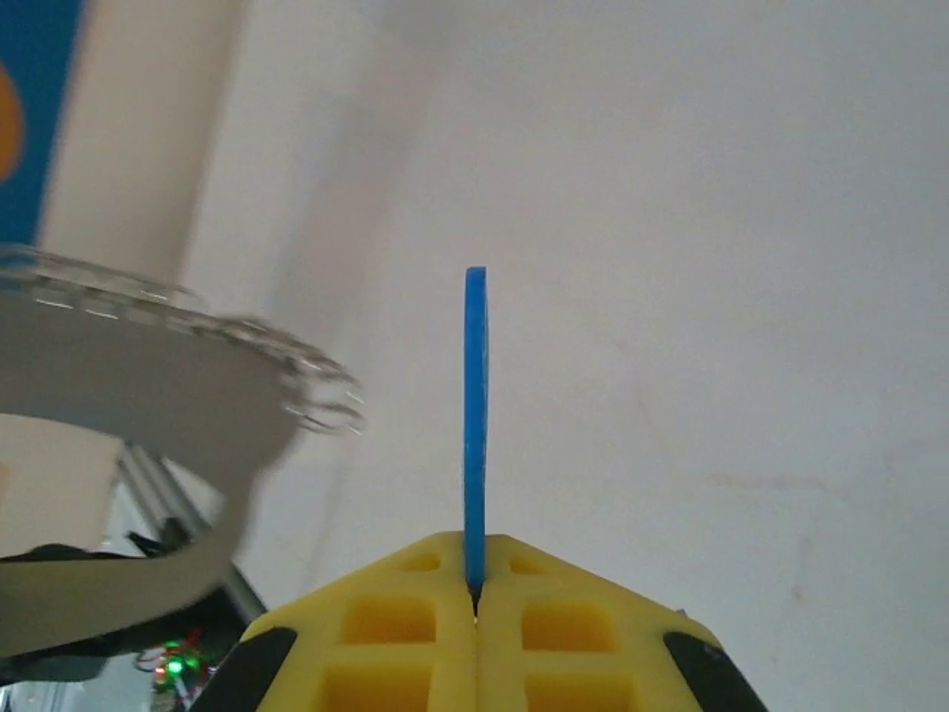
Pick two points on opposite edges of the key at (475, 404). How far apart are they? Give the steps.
Physical size ~ 4.4 cm
Endpoints: (475, 267), (475, 601)
Size in pixels = 601 - 267 = 334 px
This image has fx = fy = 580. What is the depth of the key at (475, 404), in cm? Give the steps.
Distance from the camera = focal length * physical size / size in pixels = 580 * 4.4 / 334 = 7.6 cm
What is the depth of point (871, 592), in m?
0.17
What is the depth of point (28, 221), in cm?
60.3
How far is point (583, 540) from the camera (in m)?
0.24
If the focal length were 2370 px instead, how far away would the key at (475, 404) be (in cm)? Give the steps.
Distance from the camera = focal length * physical size / size in pixels = 2370 * 4.4 / 334 = 31.2 cm
